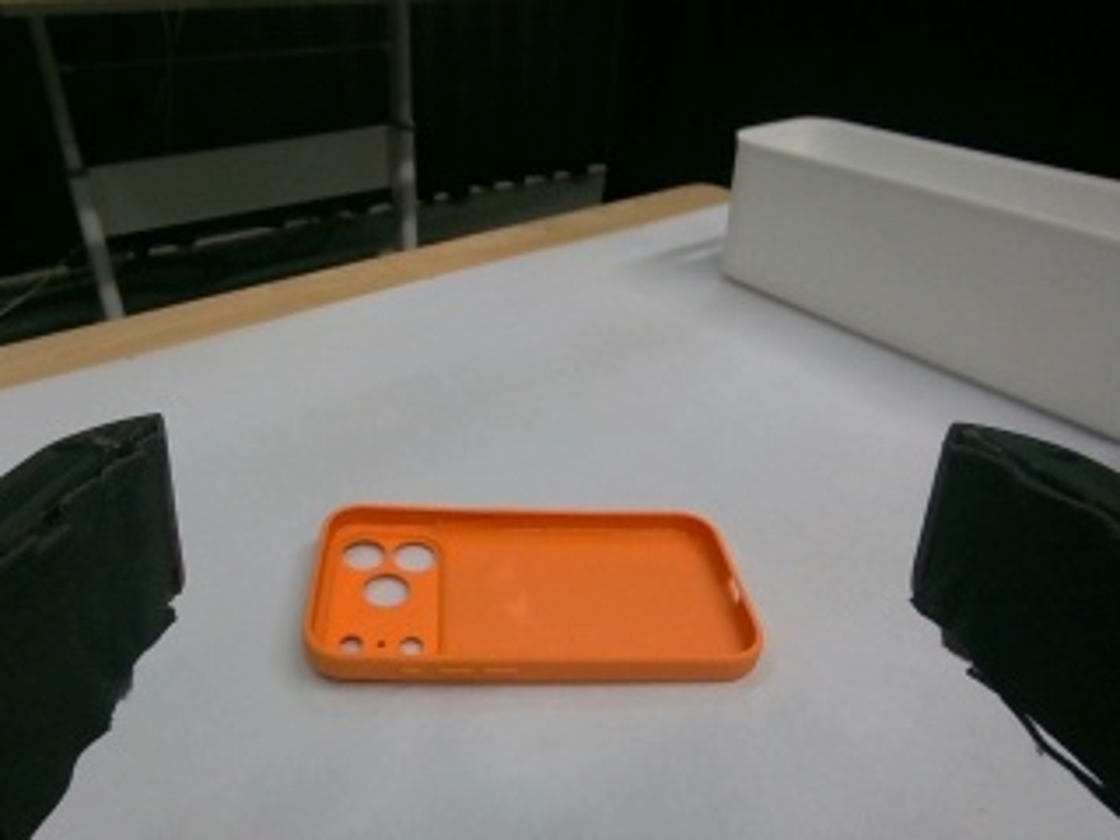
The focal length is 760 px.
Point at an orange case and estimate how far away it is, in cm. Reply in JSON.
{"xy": [477, 596], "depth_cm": 27.4}
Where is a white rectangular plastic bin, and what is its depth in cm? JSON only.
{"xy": [1020, 271], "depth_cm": 37.0}
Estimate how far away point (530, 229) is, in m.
0.660
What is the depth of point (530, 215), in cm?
249.6
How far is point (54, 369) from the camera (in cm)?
43.1
